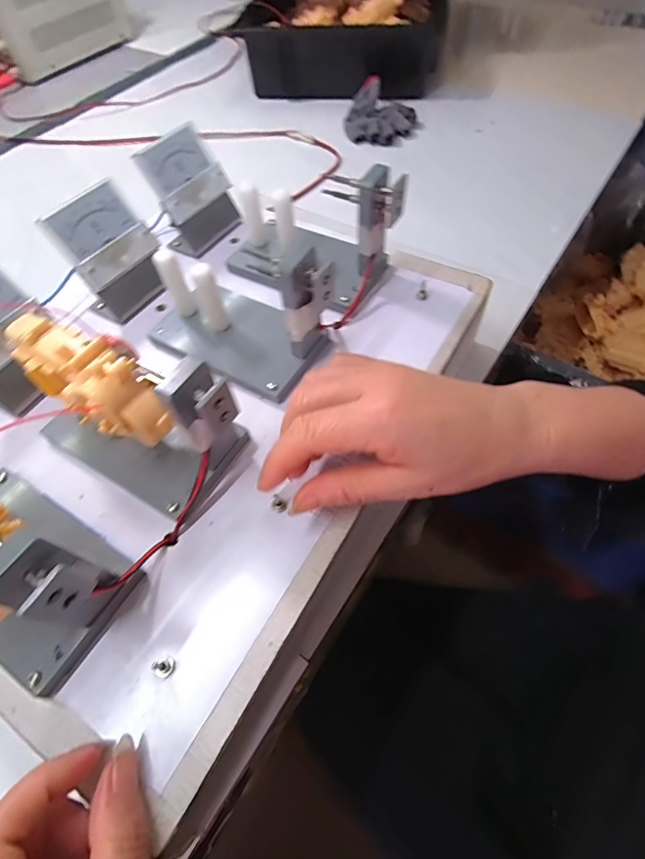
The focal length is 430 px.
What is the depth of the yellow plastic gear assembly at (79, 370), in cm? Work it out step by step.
Edge pixels: (12, 320), (172, 429)
True size ≈ 10.1 cm
Size in pixels = √((172 - 12)² + (429 - 320)²) = 194 px
Depth = focal length · true size / size in pixels = 430 · 10.1 / 194 = 22.4 cm
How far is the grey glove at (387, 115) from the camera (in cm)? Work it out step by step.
Edge pixels: (358, 90), (410, 135)
True size ≈ 9.9 cm
Size in pixels = √((410 - 358)² + (135 - 90)²) = 69 px
Depth = focal length · true size / size in pixels = 430 · 9.9 / 69 = 61.7 cm
